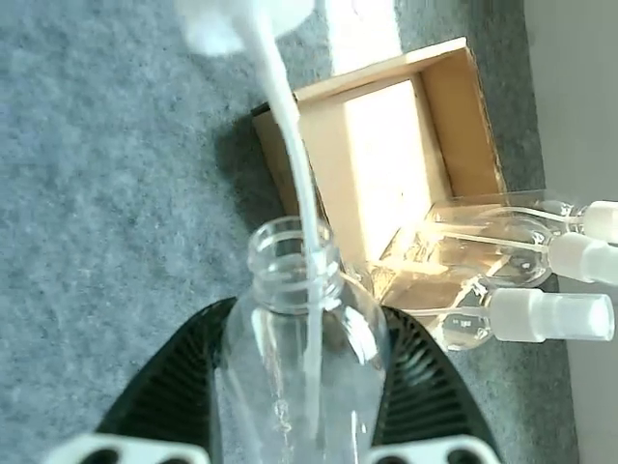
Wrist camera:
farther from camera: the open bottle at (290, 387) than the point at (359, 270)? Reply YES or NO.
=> NO.
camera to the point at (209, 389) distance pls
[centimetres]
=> 9
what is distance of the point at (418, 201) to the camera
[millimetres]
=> 311
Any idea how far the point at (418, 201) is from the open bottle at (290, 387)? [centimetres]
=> 22
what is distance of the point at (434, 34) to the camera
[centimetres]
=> 33
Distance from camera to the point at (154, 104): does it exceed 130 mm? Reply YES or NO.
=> YES.
